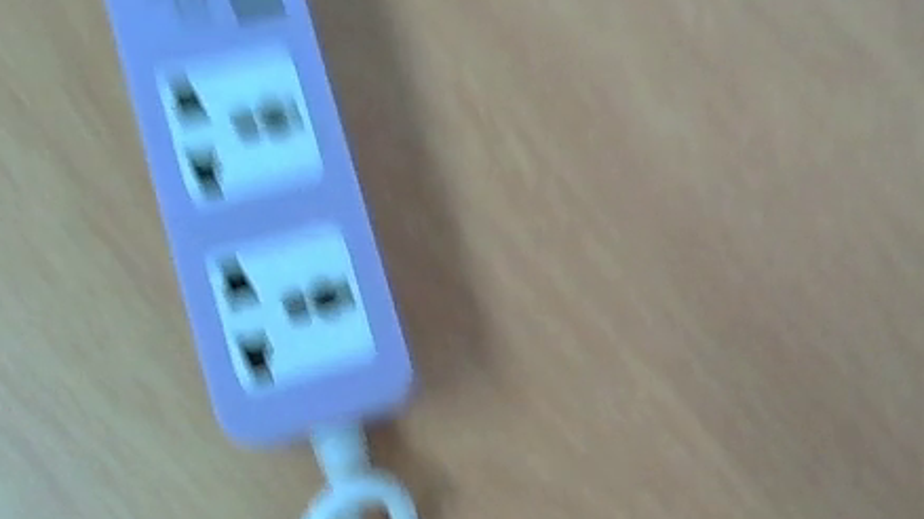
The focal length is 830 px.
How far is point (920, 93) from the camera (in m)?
0.281
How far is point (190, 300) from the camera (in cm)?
20.6
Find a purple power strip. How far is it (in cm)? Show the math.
Location: (302, 351)
Endpoints: (149, 165), (339, 115)
Size in pixels = √((339 - 149)² + (165 - 115)²) = 196 px
True size ≈ 4.9 cm
Depth = focal length × true size / size in pixels = 830 × 4.9 / 196 = 20.8 cm
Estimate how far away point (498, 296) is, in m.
0.247
